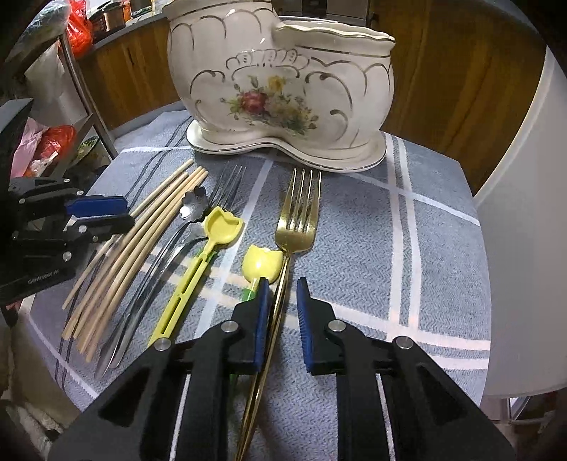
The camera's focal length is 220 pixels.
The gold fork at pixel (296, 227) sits 14 cm from the camera.
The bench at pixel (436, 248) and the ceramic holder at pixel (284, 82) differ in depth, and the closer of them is the ceramic holder.
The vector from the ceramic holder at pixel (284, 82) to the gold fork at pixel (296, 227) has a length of 9 cm.
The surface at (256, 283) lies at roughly 13 cm from the camera.
